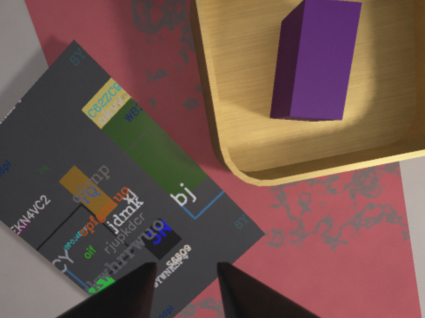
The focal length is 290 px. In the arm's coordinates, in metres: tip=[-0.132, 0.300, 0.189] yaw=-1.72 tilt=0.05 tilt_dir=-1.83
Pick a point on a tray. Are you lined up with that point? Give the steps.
Tray: at (382, 82)
Where the gripper would land: (178, 195)
Error right in the picture ~ 0.169 m
Error up in the picture ~ 0.090 m
Picture right, in the arm's axes = (cos(yaw), sin(yaw)) = (cos(-1.72), sin(-1.72)) = (-0.149, -0.989)
Picture up, in the arm's axes = (-sin(yaw), cos(yaw)) = (0.989, -0.149)
Move = error right * picture right + error up * picture up = 0.169 * (-0.149, -0.989) + 0.090 * (0.989, -0.149) = (0.064, -0.181) m
New position = tip + move = (-0.132, 0.300) + (0.064, -0.181) = (-0.068, 0.119) m
Distance to move = sqrt(0.064**2 + (-0.181)**2) = 0.192 m
Lined up (within 0.02 m)? 0.192 >= 0.02, so no
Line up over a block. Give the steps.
Block: at (315, 60)
Where the gripper would land: (178, 195)
Error right in the picture ~ 0.091 m
Error up in the picture ~ 0.099 m
Picture right, in the arm's axes = (cos(yaw), sin(yaw)) = (cos(-1.72), sin(-1.72)) = (-0.149, -0.989)
Picture up, in the arm's axes = (-sin(yaw), cos(yaw)) = (0.989, -0.149)
Move = error right * picture right + error up * picture up = 0.091 * (-0.149, -0.989) + 0.099 * (0.989, -0.149) = (0.084, -0.105) m
New position = tip + move = (-0.132, 0.300) + (0.084, -0.105) = (-0.048, 0.195) m
Distance to move = sqrt(0.084**2 + (-0.105)**2) = 0.134 m
Already lined up (within 0.02 m)? 0.134 >= 0.02, so no
